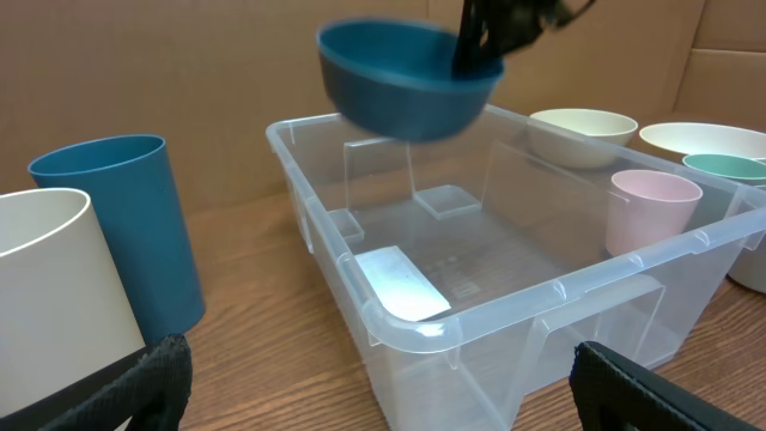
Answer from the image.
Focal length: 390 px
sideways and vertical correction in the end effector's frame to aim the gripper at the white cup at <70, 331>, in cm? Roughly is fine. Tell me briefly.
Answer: Move the gripper 17cm to the left and 7cm down.
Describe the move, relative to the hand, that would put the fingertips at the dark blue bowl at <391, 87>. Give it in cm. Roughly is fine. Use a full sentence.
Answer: The dark blue bowl at <391, 87> is 0cm to the right, 4cm up and 19cm forward.
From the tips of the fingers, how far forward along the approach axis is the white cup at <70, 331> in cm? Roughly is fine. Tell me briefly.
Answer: Estimated 9cm.
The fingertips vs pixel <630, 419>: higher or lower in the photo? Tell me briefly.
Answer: In the photo, the fingertips appear higher than pixel <630, 419>.
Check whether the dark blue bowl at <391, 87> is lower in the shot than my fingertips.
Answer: No.
